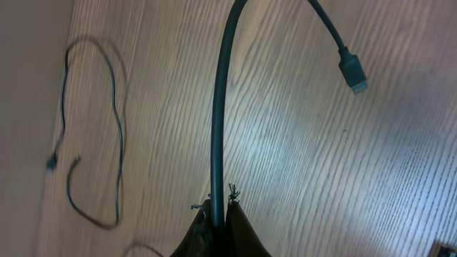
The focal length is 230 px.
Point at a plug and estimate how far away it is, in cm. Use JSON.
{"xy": [350, 64], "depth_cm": 34.5}
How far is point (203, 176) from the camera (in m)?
0.424
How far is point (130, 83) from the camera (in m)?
0.453
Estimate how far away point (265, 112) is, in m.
0.386
